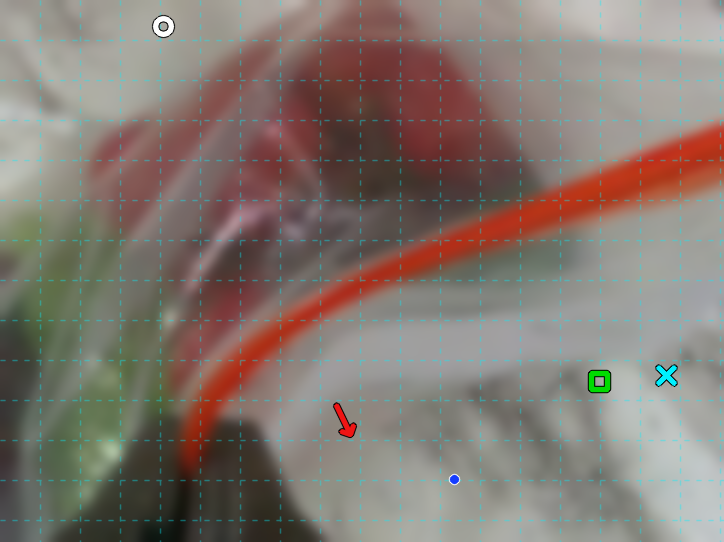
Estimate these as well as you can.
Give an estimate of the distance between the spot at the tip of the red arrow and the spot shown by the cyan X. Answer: Around 9.6 centimetres.
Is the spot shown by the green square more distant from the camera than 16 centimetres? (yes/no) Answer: Yes.
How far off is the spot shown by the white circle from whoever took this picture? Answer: Around 37.9 centimetres.
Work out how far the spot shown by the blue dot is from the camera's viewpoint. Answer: Around 34.0 centimetres.
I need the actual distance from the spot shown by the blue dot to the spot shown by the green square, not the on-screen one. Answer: Around 5.3 centimetres.
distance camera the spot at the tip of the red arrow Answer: Around 34.6 centimetres.
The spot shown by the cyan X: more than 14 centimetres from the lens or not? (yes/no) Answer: Yes.
